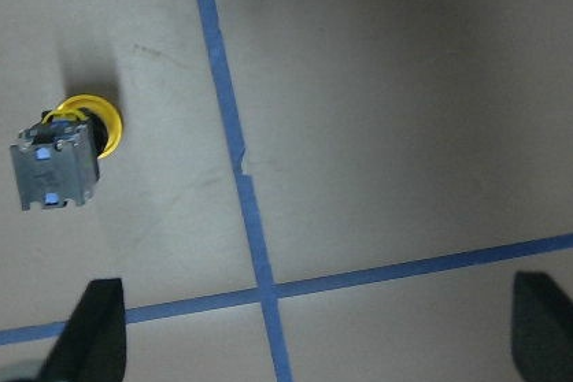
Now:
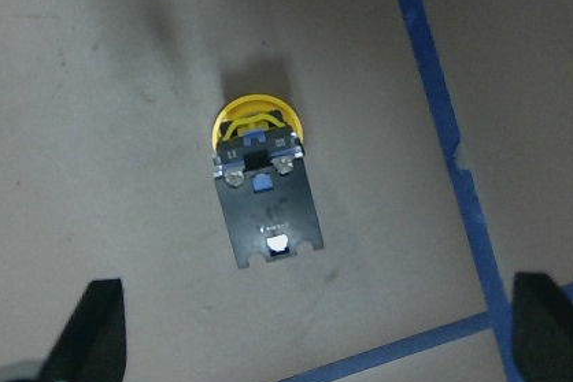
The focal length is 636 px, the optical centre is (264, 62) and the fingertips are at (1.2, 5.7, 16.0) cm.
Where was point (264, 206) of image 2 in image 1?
[43, 170]
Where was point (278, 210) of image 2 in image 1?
[53, 175]
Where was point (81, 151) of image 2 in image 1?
out of view
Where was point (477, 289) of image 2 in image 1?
[250, 269]
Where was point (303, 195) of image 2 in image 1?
[72, 167]
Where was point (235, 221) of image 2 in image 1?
[21, 177]
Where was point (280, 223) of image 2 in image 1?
[53, 184]
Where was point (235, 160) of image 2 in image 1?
[32, 137]
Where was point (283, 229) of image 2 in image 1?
[55, 188]
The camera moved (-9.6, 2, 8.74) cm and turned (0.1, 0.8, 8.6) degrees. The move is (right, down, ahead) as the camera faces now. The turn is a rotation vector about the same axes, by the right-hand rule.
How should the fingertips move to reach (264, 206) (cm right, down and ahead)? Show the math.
Same point in image 1: (43, 170)
Lens distortion: small
Corrected for the turn = (43, 170) rotated by (-0.1, -0.8, -8.6) degrees = (52, 204)
Parallax in x = 52 - 264 = -212 px
Pixels from centre = 52 - 264 = -212 px
Depth = (focal length · move right - pixels from centre · move ahead) / parallax = (636 · (-9.6) - (-212) · 8.74) / (-212) = (-6105.6 - (-1852.88)) / (-212) = -4252.72 / (-212) = 20.1 cm
Right of the camera = (x - centre x) · depth / focal length = (264 - 264) · 20.1 / 636 = 0.0 cm
Down from the camera = (y - centre y) · depth / focal length = (206 - 62) · 20.1 / 636 = 4.6 cm
From the fingertips = (right, down, depth) - fingertips = (0.0, 4.6, 20.1) - (1.2, 5.7, 16.0) = (-1.2, -1.1, 4.1) cm
Is that point where the fingertips would close? no
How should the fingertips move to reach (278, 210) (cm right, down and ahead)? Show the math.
Same point in image 1: (53, 175)
Lens distortion: small
Corrected for the turn = (53, 175) rotated by (-0.1, -0.8, -8.6) degrees = (63, 208)
Parallax in x = 63 - 278 = -215 px
Pixels from centre = 63 - 264 = -201 px
Depth = (focal length · move right - pixels from centre · move ahead) / parallax = (636 · (-9.6) - (-201) · 8.74) / (-215) = (-6105.6 - (-1756.74)) / (-215) = -4348.86 / (-215) = 20.2 cm
Right of the camera = (x - centre x) · depth / focal length = (278 - 264) · 20.2 / 636 = 0.4 cm
Down from the camera = (y - centre y) · depth / focal length = (210 - 62) · 20.2 / 636 = 4.7 cm
From the fingertips = (right, down, depth) - fingertips = (0.4, 4.7, 20.2) - (1.2, 5.7, 16.0) = (-0.8, -1.0, 4.2) cm
Is that point where the fingertips would close? no
